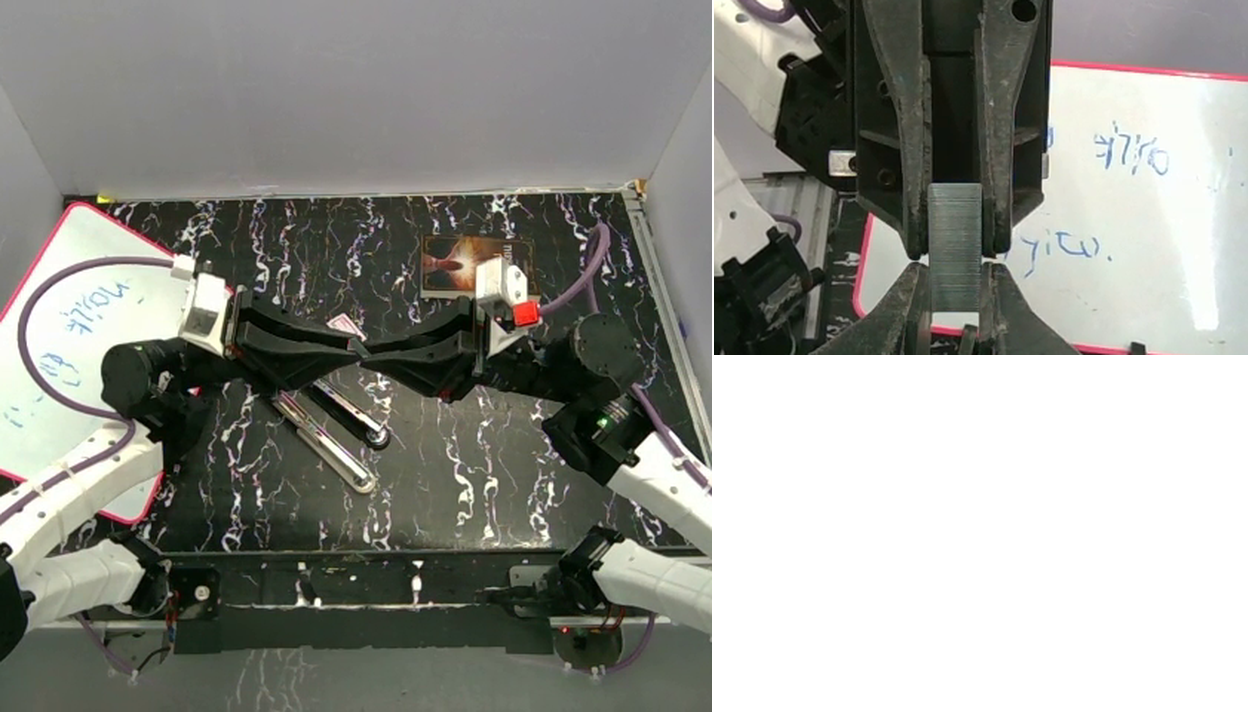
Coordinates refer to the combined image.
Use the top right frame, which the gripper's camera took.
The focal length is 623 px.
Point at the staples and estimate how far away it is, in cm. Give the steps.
Location: (958, 228)
Edges: (954, 183), (956, 311)
Size in the image = √((956 - 954)² + (311 - 183)²) = 128 px
Real size ≈ 3.1 cm
Depth = focal length × real size / size in the image = 623 × 3.1 / 128 = 15.1 cm
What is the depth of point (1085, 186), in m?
0.622
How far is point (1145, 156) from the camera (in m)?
0.625
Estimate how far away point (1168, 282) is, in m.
0.588
